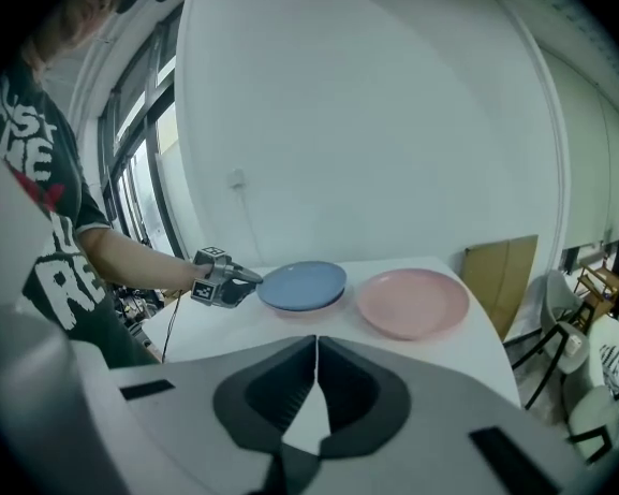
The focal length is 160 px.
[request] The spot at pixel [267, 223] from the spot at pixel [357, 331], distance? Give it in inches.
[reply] 27.4 inches
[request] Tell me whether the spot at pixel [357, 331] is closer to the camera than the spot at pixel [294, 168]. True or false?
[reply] true
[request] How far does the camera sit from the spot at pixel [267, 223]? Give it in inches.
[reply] 33.8 inches
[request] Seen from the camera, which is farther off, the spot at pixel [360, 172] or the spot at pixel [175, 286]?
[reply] the spot at pixel [360, 172]
